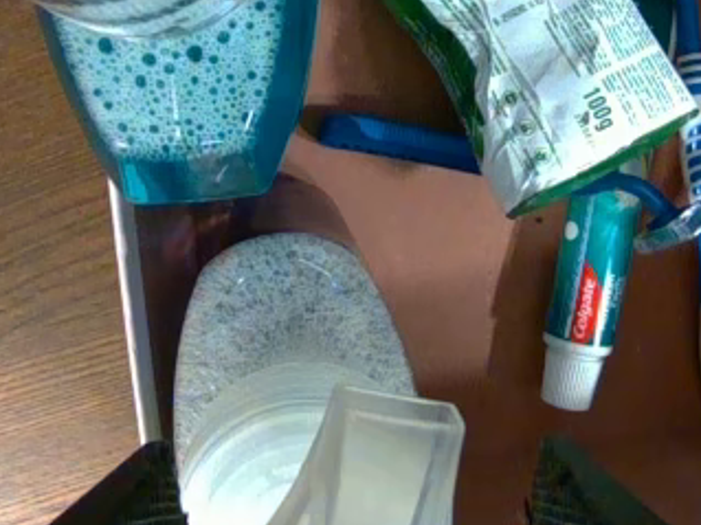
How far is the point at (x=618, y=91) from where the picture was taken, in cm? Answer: around 17.9 cm
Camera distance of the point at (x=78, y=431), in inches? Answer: around 9.6 in
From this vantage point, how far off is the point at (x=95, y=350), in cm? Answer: around 23.8 cm
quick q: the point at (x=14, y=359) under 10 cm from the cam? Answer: no
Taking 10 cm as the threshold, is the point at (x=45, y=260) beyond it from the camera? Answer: yes
